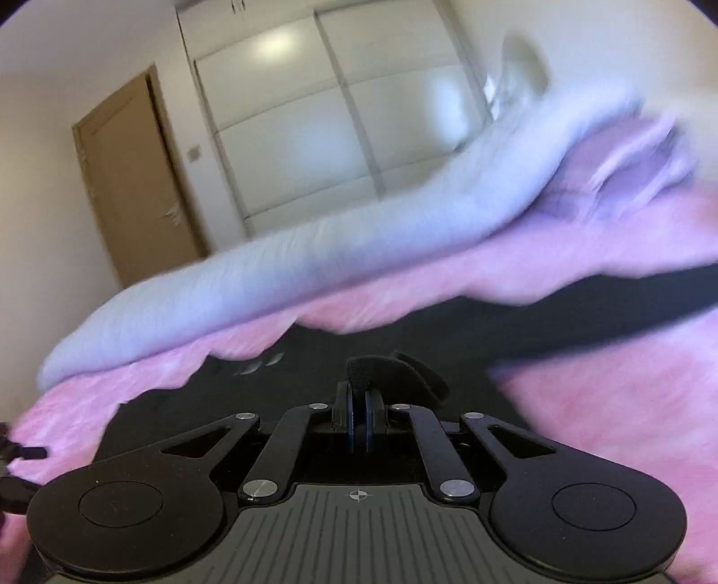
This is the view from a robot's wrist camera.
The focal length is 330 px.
In three-dimensional space, how far apart are pixel <386, 537> and pixel <606, 161>?
(A) 2177 mm
(B) 1217 mm
(C) 381 mm
(D) 681 mm
Answer: D
In three-dimensional space, how far apart are pixel <165, 291> and pixel <481, 169>?
(A) 1533 mm
(B) 732 mm
Answer: B
In three-dimensional space, how far apart are pixel <601, 480> and pixel <264, 255>?
(A) 2050 mm
(B) 653 mm
(C) 1157 mm
Answer: B
Which is more close to camera, pixel <606, 161> or pixel <226, 295>?
(A) pixel <606, 161>
(B) pixel <226, 295>
Answer: A
How far away from the viewer does pixel <481, 169> sit?
(A) 553 mm
(B) 131 mm
(C) 269 mm
(D) 1136 mm
Answer: A
am i right that pixel <264, 255> is further from camera than pixel <386, 537>
(A) Yes
(B) No
Answer: A
Pick the nearer of pixel <601, 480> and pixel <165, 291>.
(A) pixel <601, 480>
(B) pixel <165, 291>
Answer: A
